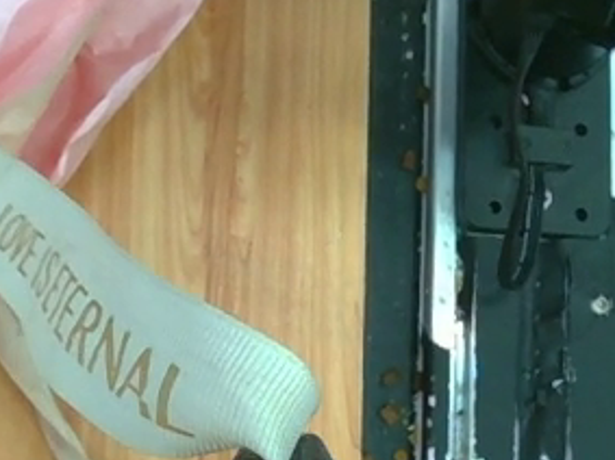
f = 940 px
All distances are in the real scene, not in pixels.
Query: Between pixel (413,346) and pixel (59,172), how far is it? A rough figure will do.
Result: roughly 172 mm
Query: Between pixel (329,152) and pixel (587,265), how far is it? A rough figure will do.
Result: roughly 127 mm
Query: Between pixel (613,328) and pixel (140,179), how far is it? A rough figure will do.
Result: roughly 221 mm
Query: What's the distance to pixel (613,328) from the camera position? A rough figure will do.
Result: Maybe 422 mm.
Query: Camera distance of pixel (59,172)? A rough figure will do.
Result: It's about 355 mm away.
Query: Camera-to-pixel (329,152) range? A rough figure will do.
Result: Its depth is about 430 mm.
Query: How far from the camera would you say pixel (413,346) is? A rough figure will do.
Result: Looks like 421 mm.
